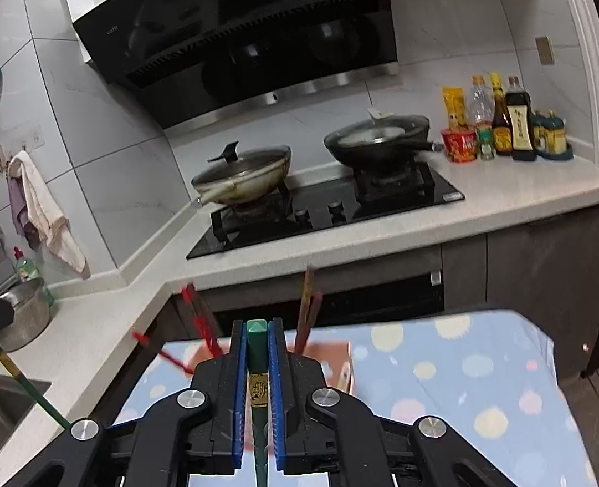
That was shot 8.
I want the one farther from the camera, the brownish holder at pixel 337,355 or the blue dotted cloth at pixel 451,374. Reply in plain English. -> For the brownish holder at pixel 337,355 versus the blue dotted cloth at pixel 451,374, the deeper object is the blue dotted cloth.
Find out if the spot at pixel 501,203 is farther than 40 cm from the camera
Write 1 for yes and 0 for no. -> 1
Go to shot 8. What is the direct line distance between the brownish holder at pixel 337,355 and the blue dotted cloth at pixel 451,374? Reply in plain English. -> The 3D distance between the brownish holder at pixel 337,355 and the blue dotted cloth at pixel 451,374 comes to 19.7 cm.
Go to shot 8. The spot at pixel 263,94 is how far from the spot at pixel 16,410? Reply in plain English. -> Straight-line distance, the spot at pixel 16,410 to the spot at pixel 263,94: 118.4 cm.
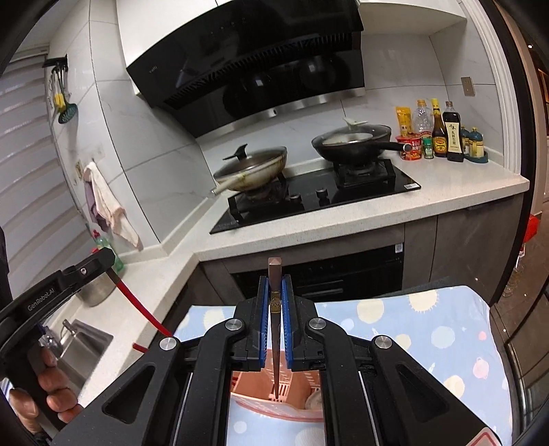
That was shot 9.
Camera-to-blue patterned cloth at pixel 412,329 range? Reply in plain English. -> The distance between the lens and the blue patterned cloth at pixel 412,329 is 28.5 cm.
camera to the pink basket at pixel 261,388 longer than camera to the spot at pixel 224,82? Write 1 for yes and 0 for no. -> 0
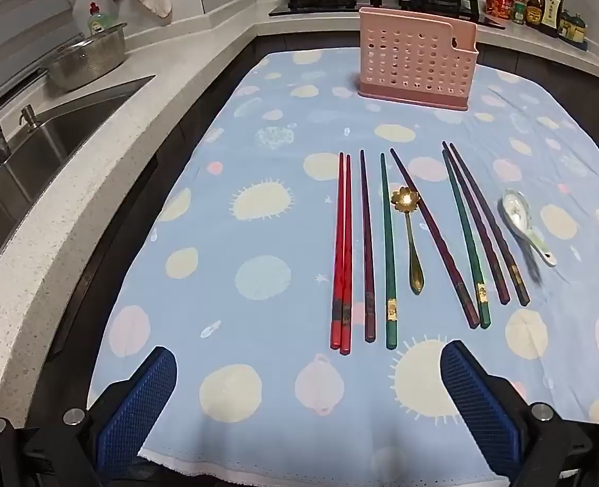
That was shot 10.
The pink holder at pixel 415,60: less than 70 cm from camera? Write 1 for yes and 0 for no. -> 1
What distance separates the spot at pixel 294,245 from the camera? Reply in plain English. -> The distance from the camera to the spot at pixel 294,245 is 29.1 cm.
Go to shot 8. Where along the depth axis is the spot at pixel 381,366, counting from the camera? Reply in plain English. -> The z-distance from the camera to the spot at pixel 381,366 is 48.2 cm.
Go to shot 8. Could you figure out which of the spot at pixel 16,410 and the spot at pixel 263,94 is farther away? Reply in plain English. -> Ranking the spot at pixel 16,410 and the spot at pixel 263,94 by depth, the farther comes out as the spot at pixel 263,94.
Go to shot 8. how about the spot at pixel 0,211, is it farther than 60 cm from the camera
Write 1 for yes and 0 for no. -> 1
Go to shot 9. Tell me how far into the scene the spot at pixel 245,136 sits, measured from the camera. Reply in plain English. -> The depth of the spot at pixel 245,136 is 103.0 cm.
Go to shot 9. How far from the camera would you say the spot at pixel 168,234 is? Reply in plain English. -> From where the picture was taken, the spot at pixel 168,234 is about 75.8 cm away.
